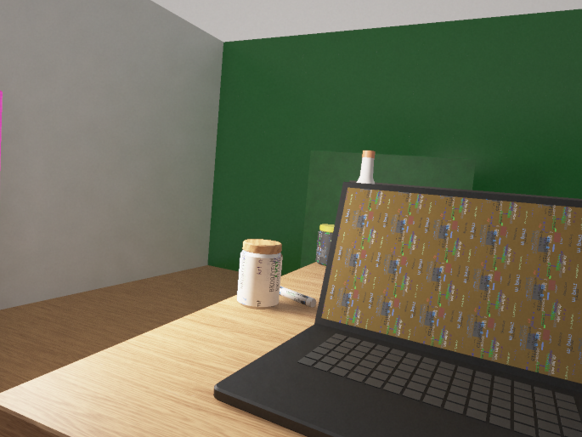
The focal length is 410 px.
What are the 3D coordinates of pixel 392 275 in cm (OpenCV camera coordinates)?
(13.7, 7.6, 55.2)

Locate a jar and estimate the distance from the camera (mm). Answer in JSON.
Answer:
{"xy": [260, 274], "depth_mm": 650}

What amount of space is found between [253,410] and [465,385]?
0.733 ft

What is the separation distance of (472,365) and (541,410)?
0.319 feet

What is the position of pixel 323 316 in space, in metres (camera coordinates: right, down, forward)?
(0.046, 0.138, 0.580)

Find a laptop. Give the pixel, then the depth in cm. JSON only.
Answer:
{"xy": [460, 336], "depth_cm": 49.9}

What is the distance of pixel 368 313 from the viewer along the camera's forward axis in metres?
0.554

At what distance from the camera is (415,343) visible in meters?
0.520

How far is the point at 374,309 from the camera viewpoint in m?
0.552

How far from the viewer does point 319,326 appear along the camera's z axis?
57.2 centimetres

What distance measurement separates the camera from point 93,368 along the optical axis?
0.421 meters

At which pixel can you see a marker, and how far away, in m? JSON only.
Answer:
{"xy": [297, 297], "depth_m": 0.712}

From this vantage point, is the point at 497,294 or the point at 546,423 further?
the point at 497,294

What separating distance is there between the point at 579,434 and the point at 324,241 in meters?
0.741

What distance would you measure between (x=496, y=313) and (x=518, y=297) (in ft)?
0.100

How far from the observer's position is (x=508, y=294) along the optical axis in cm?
48.8

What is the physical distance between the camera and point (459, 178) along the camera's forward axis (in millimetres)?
2127

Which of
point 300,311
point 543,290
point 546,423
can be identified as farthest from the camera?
point 300,311

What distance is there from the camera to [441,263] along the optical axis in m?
0.529
